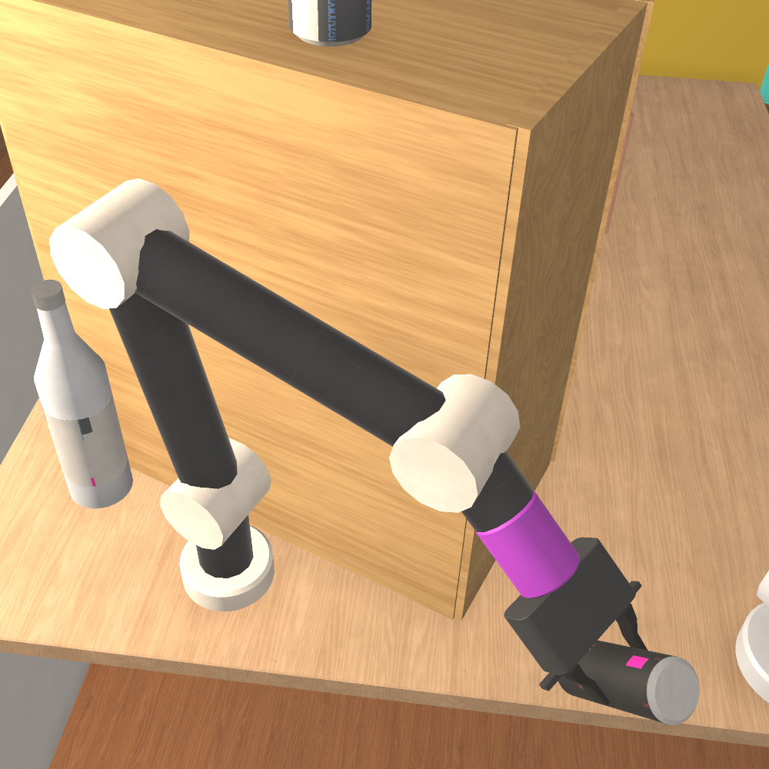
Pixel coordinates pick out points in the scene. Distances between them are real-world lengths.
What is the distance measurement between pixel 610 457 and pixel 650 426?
0.284 ft

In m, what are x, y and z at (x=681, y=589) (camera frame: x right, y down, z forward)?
(0.336, 0.232, 1.050)

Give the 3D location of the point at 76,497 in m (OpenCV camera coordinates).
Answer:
(-0.369, 0.136, 1.112)

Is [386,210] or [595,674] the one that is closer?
[386,210]

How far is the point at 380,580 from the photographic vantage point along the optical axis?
1.04m

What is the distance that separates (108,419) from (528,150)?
0.62m

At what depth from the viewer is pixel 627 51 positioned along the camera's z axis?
2.569 ft

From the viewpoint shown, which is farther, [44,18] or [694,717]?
[694,717]

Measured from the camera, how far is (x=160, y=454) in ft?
3.64

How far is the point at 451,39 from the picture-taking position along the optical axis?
0.72m

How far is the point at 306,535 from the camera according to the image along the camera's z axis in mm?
1058

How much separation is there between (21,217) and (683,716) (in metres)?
1.19

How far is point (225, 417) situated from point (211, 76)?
390mm

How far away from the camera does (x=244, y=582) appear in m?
1.00

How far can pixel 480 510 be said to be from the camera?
74.4cm

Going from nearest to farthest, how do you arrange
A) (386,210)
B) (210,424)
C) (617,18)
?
(386,210)
(617,18)
(210,424)

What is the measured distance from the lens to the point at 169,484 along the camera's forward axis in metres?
1.14
